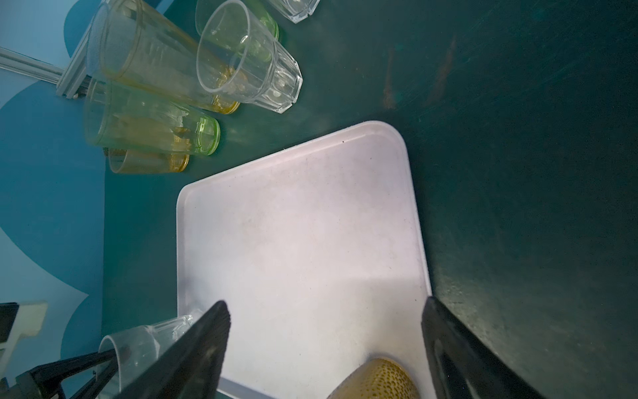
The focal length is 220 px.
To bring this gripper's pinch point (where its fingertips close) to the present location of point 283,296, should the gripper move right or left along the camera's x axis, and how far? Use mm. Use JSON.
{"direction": "left", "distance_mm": 42}

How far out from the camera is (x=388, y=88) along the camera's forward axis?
0.711 feet

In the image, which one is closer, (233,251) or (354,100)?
(354,100)

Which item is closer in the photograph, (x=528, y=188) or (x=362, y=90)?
(x=528, y=188)

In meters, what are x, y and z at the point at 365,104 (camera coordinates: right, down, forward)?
(0.046, -0.075, 0.228)

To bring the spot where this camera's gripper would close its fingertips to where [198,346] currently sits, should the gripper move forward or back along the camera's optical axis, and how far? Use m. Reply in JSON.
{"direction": "back", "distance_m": 0.021}

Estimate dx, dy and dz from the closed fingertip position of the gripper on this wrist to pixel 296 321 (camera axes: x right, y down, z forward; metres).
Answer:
(-0.026, 0.094, 0.156)

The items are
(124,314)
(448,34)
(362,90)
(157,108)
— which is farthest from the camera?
(124,314)

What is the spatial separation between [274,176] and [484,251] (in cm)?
22.1

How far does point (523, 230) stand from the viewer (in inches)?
6.19

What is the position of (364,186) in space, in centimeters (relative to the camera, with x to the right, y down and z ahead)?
(4.3, 0.3, 21.9)

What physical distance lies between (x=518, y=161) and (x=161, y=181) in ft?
1.78

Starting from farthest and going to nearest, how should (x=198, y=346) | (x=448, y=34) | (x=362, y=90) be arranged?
(x=362, y=90)
(x=448, y=34)
(x=198, y=346)

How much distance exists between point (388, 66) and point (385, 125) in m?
0.06

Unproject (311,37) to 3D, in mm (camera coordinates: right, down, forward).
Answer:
(-11, -166, 273)

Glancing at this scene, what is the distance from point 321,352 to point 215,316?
0.19 meters

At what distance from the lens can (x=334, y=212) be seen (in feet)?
0.77

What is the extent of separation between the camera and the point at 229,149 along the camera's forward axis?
1.123ft

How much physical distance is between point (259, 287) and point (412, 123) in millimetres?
249

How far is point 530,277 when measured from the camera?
15.3 cm

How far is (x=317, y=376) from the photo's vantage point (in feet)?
0.76

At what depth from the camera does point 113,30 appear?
0.24m

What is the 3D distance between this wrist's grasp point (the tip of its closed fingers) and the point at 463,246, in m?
0.14

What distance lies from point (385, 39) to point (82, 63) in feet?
2.40

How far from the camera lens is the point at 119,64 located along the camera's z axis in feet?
0.75

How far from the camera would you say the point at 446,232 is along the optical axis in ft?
0.60
